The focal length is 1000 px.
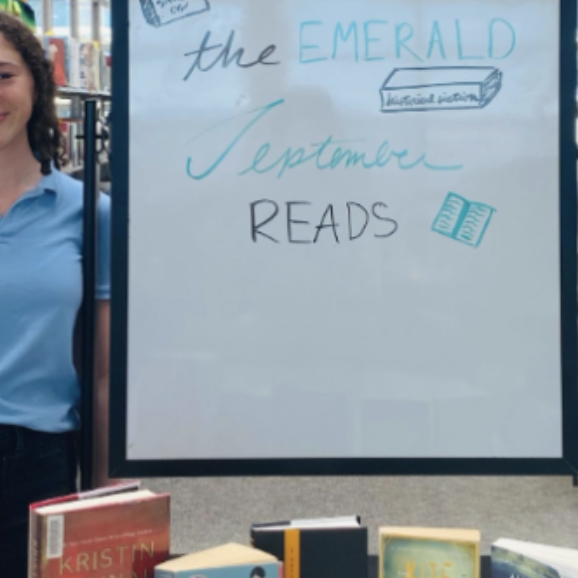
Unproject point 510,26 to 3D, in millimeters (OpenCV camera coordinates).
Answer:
(310, -366, 1369)

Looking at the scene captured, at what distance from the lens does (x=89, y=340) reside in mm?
1523

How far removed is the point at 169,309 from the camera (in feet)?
4.67

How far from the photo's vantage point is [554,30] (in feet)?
4.48

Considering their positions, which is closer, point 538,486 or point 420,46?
point 420,46

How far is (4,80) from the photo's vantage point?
1.55 m

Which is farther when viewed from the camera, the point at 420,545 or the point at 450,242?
the point at 450,242

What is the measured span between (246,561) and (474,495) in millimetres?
3114

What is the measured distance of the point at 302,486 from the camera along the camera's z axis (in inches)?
164

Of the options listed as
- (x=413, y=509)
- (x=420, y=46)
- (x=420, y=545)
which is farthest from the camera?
(x=413, y=509)

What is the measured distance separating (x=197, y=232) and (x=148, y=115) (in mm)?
176

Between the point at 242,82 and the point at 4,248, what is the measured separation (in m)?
0.45

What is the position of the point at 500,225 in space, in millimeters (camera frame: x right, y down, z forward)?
(298, -89, 1389)

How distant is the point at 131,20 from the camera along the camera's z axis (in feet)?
4.56

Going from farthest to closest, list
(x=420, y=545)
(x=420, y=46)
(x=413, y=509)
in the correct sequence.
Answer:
(x=413, y=509) > (x=420, y=46) > (x=420, y=545)

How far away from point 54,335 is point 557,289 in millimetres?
752

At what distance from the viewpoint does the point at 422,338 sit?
141cm

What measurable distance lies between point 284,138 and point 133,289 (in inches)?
11.9

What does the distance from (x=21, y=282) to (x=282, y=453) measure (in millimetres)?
470

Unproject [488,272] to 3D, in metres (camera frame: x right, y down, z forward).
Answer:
(0.28, -0.02, 1.40)

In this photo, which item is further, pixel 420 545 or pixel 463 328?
pixel 463 328

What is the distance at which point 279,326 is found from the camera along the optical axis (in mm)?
1425

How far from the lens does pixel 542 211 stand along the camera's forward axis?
54.6 inches
